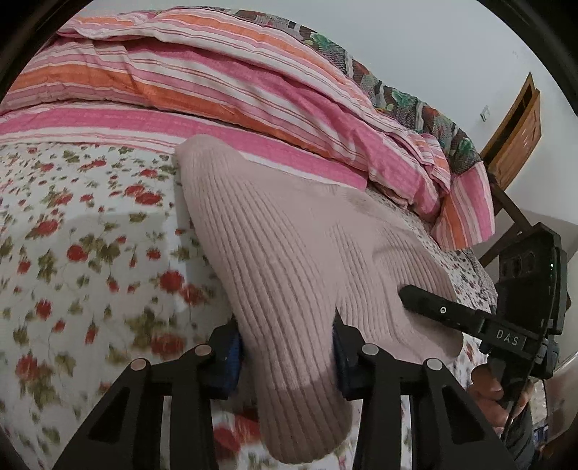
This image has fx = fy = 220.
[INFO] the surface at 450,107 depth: 49.2 centimetres
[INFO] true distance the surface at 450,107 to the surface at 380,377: 88.7 centimetres
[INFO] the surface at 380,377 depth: 6.2 centimetres
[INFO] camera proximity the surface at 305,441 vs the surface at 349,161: the surface at 305,441
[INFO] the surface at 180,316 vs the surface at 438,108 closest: the surface at 180,316
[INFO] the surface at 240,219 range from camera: 12.0 centimetres
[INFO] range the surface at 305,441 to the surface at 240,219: 11.5 centimetres
